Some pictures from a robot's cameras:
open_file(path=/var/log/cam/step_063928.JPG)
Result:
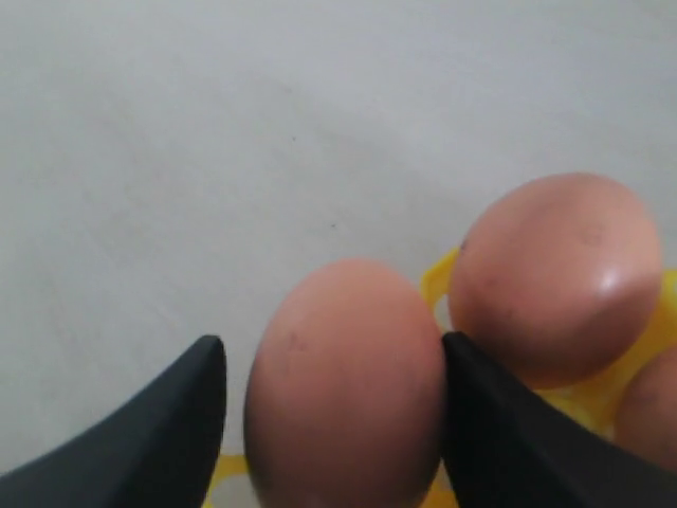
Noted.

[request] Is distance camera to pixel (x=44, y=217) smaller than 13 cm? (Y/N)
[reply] N
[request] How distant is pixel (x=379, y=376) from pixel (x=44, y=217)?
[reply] 20.8 cm
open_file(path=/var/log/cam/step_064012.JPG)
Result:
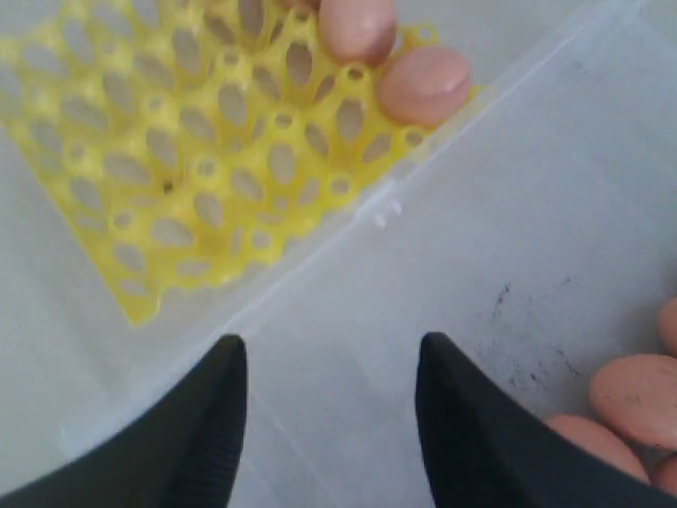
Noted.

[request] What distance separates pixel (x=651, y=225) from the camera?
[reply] 30.4 cm
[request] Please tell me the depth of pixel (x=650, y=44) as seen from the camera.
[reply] 34.6 cm
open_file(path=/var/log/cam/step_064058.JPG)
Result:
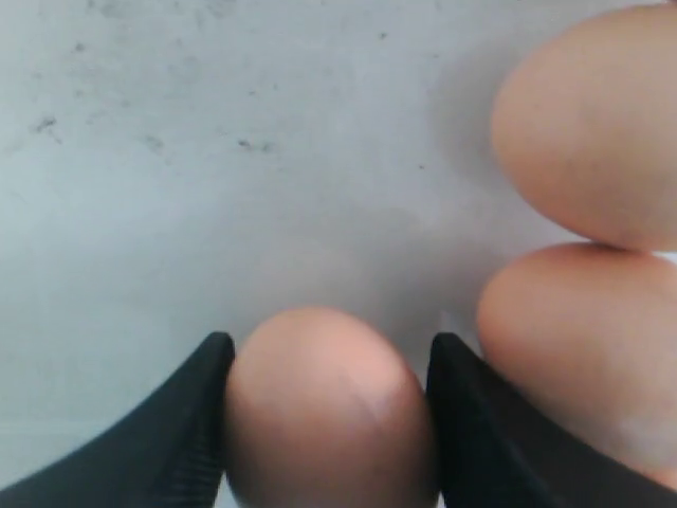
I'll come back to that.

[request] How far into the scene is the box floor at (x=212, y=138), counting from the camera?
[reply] 11.4 cm
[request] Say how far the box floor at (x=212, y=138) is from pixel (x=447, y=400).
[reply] 7.3 cm
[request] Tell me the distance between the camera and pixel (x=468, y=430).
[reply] 9.1 cm
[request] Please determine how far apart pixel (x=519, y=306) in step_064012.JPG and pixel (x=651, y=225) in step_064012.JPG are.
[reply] 9.3 cm
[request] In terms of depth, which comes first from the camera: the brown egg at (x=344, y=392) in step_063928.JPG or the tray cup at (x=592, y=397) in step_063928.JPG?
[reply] The brown egg
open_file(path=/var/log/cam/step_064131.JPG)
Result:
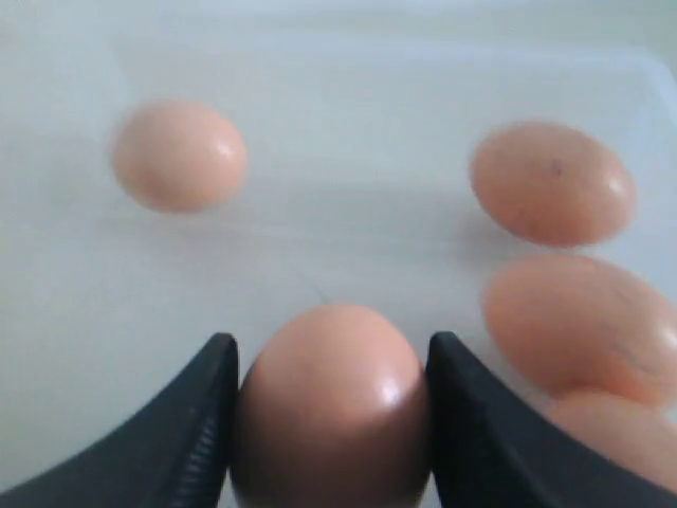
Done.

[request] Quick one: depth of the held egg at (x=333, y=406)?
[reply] 8.9 cm
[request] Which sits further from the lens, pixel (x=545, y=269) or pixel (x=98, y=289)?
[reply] Pixel (x=98, y=289)
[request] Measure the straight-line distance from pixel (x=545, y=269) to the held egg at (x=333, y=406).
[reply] 14.0 cm
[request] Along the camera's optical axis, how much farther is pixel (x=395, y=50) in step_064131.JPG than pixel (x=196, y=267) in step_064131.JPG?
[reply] 13.5 cm
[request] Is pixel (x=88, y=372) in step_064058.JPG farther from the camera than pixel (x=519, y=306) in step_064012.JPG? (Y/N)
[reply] N
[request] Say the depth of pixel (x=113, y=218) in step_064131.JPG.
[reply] 27.9 cm
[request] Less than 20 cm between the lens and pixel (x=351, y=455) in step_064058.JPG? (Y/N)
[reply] Y
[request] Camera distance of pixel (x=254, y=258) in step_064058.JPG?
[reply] 12.2 cm
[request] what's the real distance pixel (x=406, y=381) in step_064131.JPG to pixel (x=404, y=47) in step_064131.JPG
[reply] 33.4 cm
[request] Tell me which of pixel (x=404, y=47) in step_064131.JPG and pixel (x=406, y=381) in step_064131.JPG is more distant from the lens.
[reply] Pixel (x=404, y=47) in step_064131.JPG
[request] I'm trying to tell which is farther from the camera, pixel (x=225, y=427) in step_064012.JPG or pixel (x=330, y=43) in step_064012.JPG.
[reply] Pixel (x=330, y=43) in step_064012.JPG
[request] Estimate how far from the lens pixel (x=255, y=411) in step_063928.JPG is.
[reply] 9.9 cm
